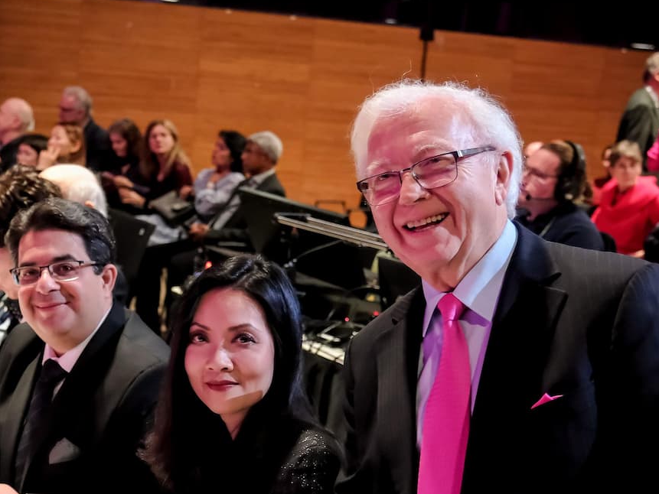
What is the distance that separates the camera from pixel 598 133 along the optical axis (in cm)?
1183

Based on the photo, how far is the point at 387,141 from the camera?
1.49 meters

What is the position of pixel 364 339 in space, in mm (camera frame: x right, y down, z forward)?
(50, 133, 1642)

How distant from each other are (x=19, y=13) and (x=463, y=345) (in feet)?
27.7

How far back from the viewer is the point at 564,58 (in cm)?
1145

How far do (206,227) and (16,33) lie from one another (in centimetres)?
335

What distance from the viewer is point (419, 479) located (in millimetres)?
1519

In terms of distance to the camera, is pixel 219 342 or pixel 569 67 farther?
pixel 569 67

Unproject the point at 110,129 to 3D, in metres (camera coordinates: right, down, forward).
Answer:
(-1.55, -0.83, 7.99)

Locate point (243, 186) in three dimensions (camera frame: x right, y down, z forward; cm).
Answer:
(-52, -37, 695)

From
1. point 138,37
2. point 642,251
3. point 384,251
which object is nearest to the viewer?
point 384,251

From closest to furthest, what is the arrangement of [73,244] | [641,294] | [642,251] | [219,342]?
[641,294] → [219,342] → [73,244] → [642,251]

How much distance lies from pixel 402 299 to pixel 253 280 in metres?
0.42

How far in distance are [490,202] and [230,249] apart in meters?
4.87

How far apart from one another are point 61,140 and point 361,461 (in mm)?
5550

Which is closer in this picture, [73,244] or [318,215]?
[73,244]

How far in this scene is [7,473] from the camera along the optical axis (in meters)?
2.31

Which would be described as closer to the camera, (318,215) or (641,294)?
(641,294)

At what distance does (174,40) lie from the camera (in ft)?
32.7

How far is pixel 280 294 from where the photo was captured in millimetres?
1988

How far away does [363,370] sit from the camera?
163 cm

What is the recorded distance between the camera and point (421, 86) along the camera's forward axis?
155cm

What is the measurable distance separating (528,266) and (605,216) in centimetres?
565
